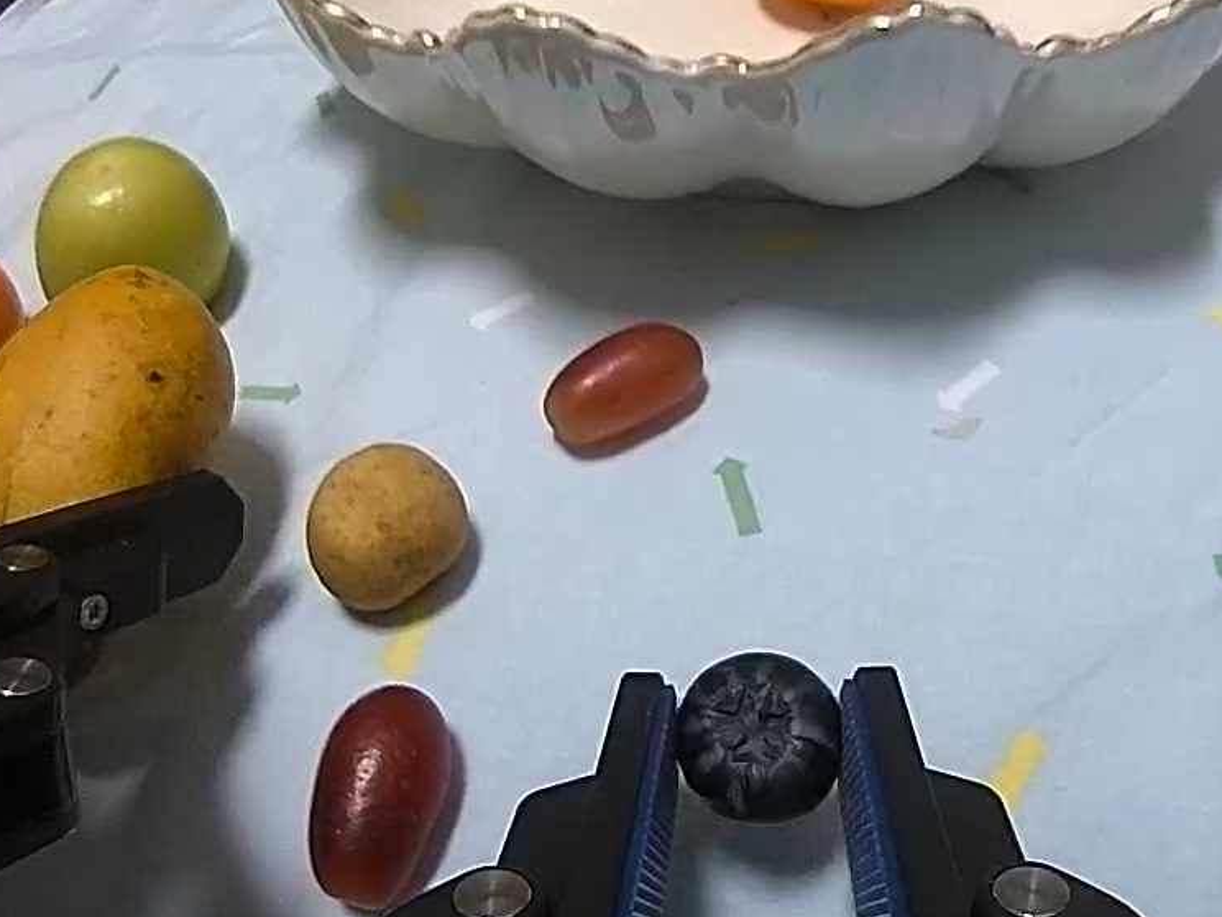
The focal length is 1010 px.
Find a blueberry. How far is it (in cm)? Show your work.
Position in the image: (753, 723)
Edge pixels: (758, 653), (758, 822)
Apparent size = 822 - 653 = 169 px
Physical size ≈ 2.0 cm
Depth = focal length × physical size / apparent size = 1010 × 2.0 / 169 = 12.0 cm
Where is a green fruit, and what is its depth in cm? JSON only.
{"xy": [132, 204], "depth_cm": 18.3}
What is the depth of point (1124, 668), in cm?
15.0
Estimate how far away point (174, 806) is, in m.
0.136
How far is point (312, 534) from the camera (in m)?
0.152
